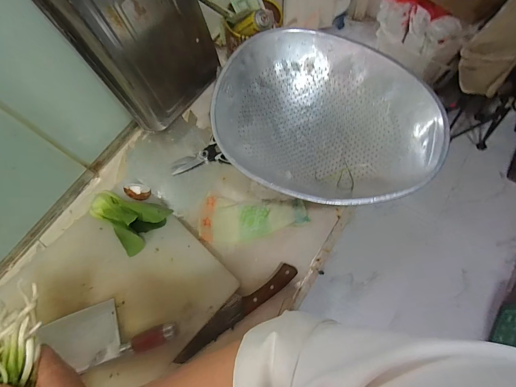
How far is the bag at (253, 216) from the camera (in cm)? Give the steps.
Edge pixels: (200, 213), (309, 220)
Physical span ≈ 22.7 cm
Span in pixels = √((309 - 200)² + (220 - 213)²) = 109 px
Focal length ≈ 270 px
Distance from the camera = focal length × physical span / span in pixels = 270 × 22.7 / 109 = 56.2 cm
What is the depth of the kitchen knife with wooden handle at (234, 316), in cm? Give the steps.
Edge pixels: (173, 361), (293, 266)
Physical span ≈ 28.6 cm
Span in pixels = √((293 - 173)² + (361 - 266)²) = 153 px
Distance from the camera = focal length × physical span / span in pixels = 270 × 28.6 / 153 = 50.5 cm
